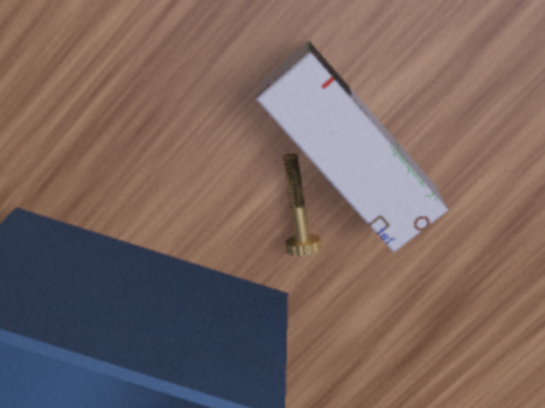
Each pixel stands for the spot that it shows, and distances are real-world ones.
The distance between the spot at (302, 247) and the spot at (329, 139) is 5.2cm.
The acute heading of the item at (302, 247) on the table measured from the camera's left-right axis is 82 degrees.
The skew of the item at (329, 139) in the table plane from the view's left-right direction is 49 degrees.
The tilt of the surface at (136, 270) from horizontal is 90 degrees.
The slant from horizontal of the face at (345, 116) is 0 degrees.
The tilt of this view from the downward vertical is 17 degrees.
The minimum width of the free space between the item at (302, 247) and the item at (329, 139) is 0.6cm.
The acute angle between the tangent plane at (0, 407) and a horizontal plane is 0 degrees.
